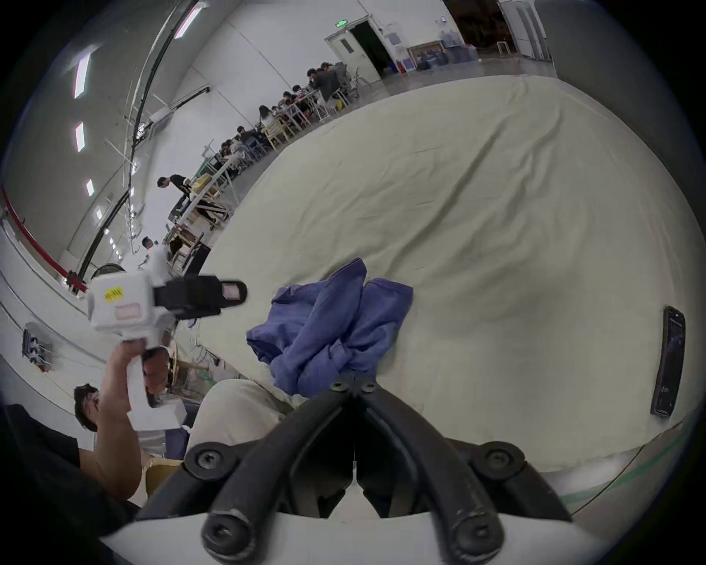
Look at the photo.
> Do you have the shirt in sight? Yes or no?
yes
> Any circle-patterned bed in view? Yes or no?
no
